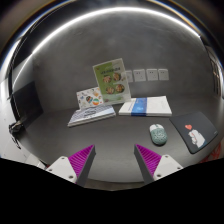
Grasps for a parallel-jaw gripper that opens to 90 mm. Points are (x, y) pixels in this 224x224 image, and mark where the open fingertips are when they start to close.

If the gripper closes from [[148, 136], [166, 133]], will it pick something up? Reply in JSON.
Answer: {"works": true}

